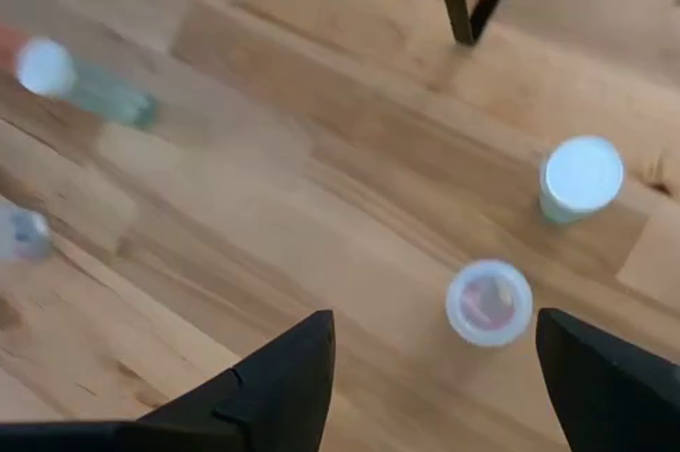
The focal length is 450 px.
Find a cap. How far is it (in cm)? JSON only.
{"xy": [45, 63], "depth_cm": 21.5}
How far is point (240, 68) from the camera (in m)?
0.262
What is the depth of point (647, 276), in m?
0.208
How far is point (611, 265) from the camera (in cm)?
21.2
